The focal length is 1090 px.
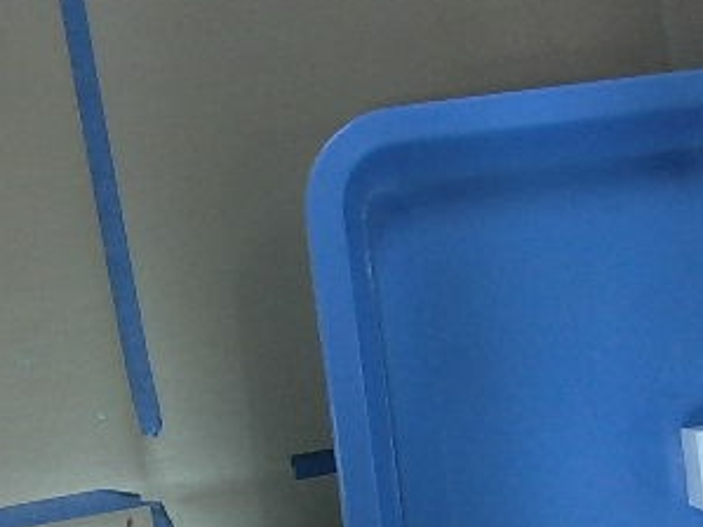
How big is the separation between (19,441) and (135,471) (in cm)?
5.0

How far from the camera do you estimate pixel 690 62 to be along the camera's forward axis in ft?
1.526

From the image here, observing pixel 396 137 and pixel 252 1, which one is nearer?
pixel 396 137

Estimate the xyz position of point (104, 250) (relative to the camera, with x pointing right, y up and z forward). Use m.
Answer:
(-0.102, 0.005, 0.450)

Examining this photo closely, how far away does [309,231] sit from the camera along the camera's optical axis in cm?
42.1

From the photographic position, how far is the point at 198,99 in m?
0.456

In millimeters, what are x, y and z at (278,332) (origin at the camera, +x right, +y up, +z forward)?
(-30, -29, 450)

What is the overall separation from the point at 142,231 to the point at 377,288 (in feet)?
0.328

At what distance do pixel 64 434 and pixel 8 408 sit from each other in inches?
1.01

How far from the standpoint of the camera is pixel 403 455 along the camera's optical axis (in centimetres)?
44.7

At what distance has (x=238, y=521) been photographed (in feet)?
1.453

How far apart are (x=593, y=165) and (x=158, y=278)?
185 millimetres

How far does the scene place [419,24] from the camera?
0.462m

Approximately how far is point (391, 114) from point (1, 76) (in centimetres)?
16.3

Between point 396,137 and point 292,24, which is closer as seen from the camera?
point 396,137

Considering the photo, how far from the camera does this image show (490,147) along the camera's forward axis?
44.1 centimetres

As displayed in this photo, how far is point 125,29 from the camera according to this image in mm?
457

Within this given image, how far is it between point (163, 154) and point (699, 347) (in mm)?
236

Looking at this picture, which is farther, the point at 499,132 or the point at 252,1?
the point at 252,1

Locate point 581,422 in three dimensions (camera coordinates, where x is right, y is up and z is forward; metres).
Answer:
(0.095, -0.066, 0.451)

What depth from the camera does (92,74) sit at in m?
0.456
